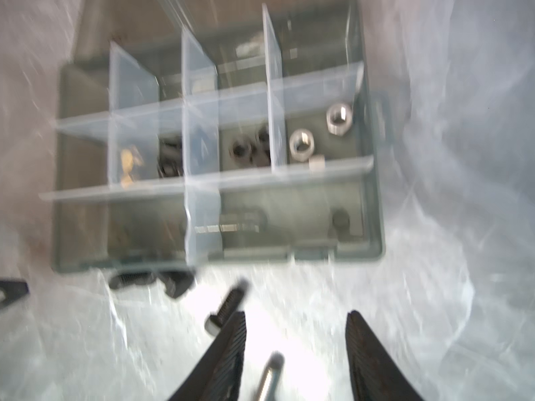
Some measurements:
<question>Pushing the silver nut seen at x=339, y=112 in a straight line until it touches the black screw seen at x=216, y=320: which way does the silver nut seen at x=339, y=112 travel in the camera's view, left or right?</question>
<answer>left</answer>
<question>Exchanging the silver nut seen at x=339, y=112 with the black screw seen at x=216, y=320, does the black screw seen at x=216, y=320 travel toward the image's left or right side?</question>
<answer>right</answer>
